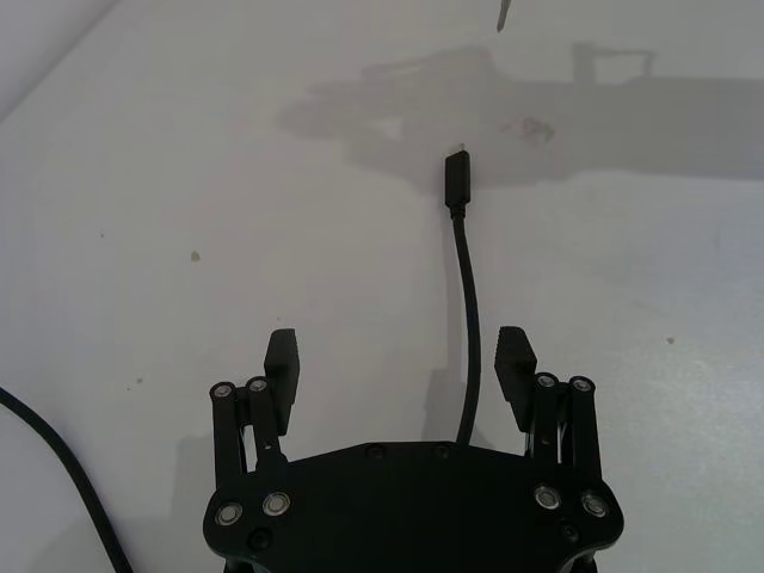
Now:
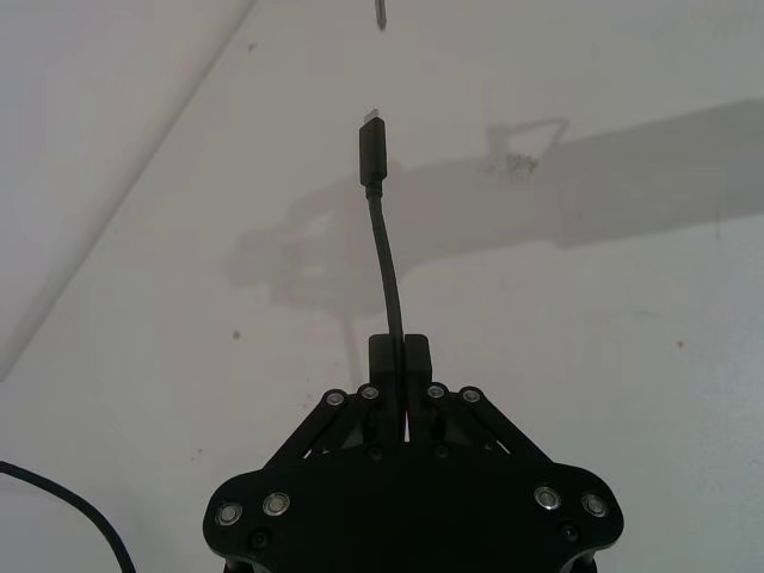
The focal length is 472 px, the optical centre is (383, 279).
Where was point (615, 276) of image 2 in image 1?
[617, 262]
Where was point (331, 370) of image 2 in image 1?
[309, 310]
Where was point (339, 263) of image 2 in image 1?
[329, 195]
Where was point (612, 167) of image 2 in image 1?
[628, 153]
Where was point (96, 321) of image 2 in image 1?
[12, 208]
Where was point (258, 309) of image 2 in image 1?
[227, 229]
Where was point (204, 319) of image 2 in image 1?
[159, 229]
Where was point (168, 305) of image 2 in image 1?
[113, 204]
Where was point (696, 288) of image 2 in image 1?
[691, 288]
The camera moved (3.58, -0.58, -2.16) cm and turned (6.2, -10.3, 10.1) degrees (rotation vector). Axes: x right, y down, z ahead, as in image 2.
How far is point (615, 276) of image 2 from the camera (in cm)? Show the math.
In image 1: (617, 262)
Lens distortion: small
Without the rotation = (617, 262) rotated by (-6.2, 10.3, -10.1) degrees = (730, 261)
Disparity in x = 730 − 615 = 115 px
Pixels from centre = 730 − 383 = 347 px
Depth = (focal length × move right − pixels from centre × move ahead) / disparity = (472 × 3.58 − 347 × (-2.16)) / 115 = (1689.76 − (-749.52)) / 115 = 2439.28 / 115 = 21.2 cm
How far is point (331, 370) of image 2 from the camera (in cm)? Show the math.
In image 1: (309, 310)
Lens distortion: small
Without the rotation = (309, 310) rotated by (-6.2, 10.3, -10.1) degrees = (405, 366)
Disparity in x = 405 − 331 = 74 px
Pixels from centre = 405 − 383 = 22 px
Depth = (focal length × move right − pixels from centre × move ahead) / disparity = (472 × 3.58 − 22 × (-2.16)) / 74 = (1689.76 − (-47.52)) / 74 = 1737.28 / 74 = 23.5 cm
